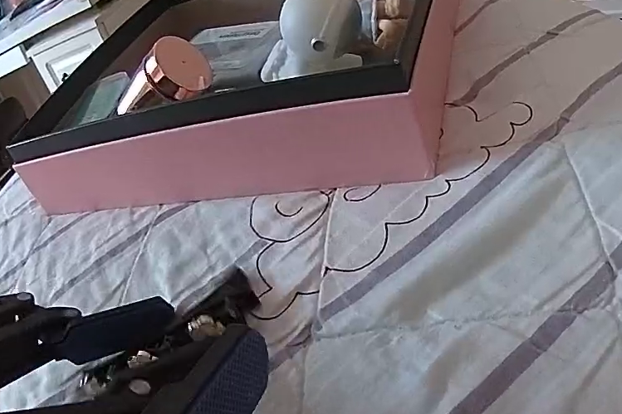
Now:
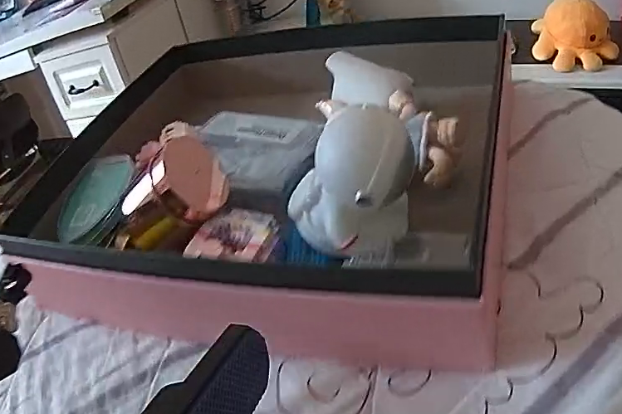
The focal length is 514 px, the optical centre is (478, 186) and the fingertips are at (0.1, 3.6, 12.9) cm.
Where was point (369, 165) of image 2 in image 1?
[322, 15]
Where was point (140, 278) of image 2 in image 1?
[136, 139]
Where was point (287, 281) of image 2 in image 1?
[254, 104]
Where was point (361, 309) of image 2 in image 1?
[314, 118]
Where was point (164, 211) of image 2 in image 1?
[159, 97]
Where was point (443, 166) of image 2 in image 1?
[390, 32]
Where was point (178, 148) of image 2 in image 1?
[167, 45]
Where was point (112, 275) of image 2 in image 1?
[112, 144]
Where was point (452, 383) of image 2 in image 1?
[398, 189]
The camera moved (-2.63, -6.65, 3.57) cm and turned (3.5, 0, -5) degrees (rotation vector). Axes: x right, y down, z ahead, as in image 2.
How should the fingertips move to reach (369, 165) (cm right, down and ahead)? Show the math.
Same point in image 1: (322, 15)
Lens distortion: too large to triangulate
Depth ≈ 20.2 cm
Right of the camera = (x - centre x) * depth / focal length = (369 - 478) * 20.2 / 514 = -4.3 cm
Down from the camera = (y - centre y) * depth / focal length = (165 - 186) * 20.2 / 514 = -0.8 cm
Offset = (right, down, depth) - fingertips = (-4.3, -0.8, 20.2) - (0.1, 3.6, 12.9) = (-4.4, -4.4, 7.3) cm
If I closed now, would that point be between the fingertips? no
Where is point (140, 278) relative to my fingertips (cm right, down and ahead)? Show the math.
Same point in image 1: (136, 139)
Lens distortion: too large to triangulate
Depth ≈ 18.3 cm
Right of the camera ≈ -14.5 cm
Down from the camera ≈ 3.9 cm
Offset = (right, down, depth) - fingertips = (-14.5, 3.9, 18.3) - (0.1, 3.6, 12.9) = (-14.6, 0.3, 5.4) cm
If I closed now, would that point be between the fingertips? no
